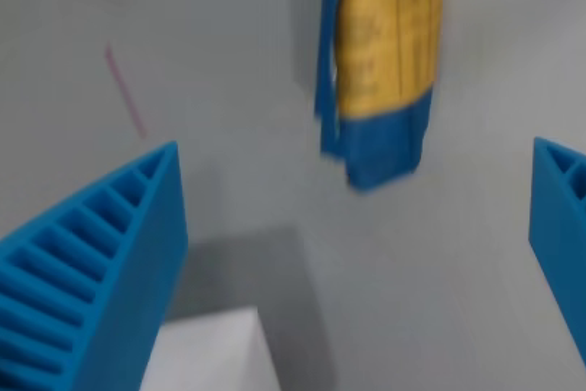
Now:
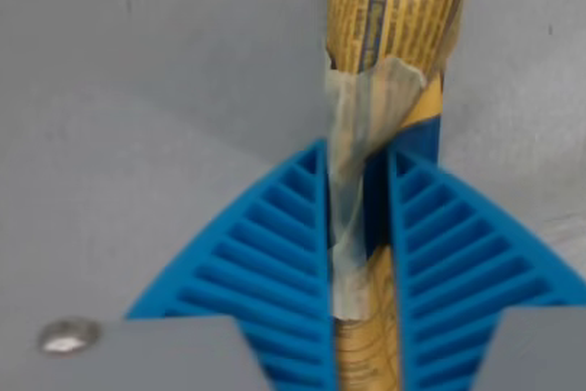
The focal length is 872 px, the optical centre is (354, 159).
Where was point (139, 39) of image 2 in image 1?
out of view
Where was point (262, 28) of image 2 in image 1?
out of view
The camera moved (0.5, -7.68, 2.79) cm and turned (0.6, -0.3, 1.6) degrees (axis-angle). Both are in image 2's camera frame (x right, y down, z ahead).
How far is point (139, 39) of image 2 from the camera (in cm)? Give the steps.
Same point in image 1: out of view, so can't triangulate
Estimated depth ≈ 20.4 cm
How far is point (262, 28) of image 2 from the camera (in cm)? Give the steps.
Same point in image 1: out of view, so can't triangulate
Estimated depth ≈ 20.3 cm
